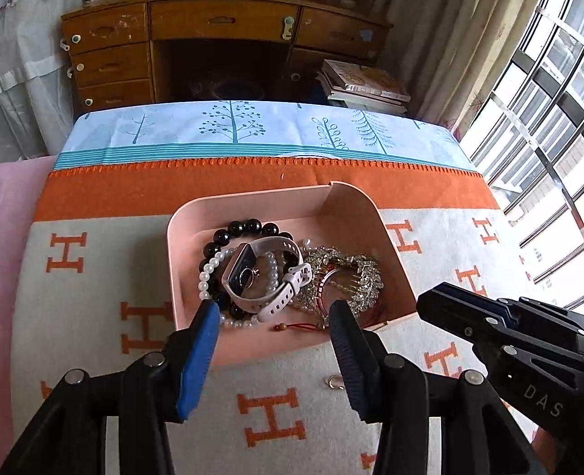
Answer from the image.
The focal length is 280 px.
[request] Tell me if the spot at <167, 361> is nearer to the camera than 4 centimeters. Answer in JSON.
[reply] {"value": false}
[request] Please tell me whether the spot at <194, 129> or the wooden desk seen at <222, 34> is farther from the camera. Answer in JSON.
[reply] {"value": "wooden desk seen at <222, 34>"}
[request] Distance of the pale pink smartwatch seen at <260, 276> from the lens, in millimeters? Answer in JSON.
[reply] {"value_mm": 218}
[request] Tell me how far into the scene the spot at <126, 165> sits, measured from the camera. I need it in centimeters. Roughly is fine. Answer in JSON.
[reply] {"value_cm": 27}
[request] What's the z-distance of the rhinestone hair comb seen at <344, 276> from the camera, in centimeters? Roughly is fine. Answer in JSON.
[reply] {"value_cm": 24}
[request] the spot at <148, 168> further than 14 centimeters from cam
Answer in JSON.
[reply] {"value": true}
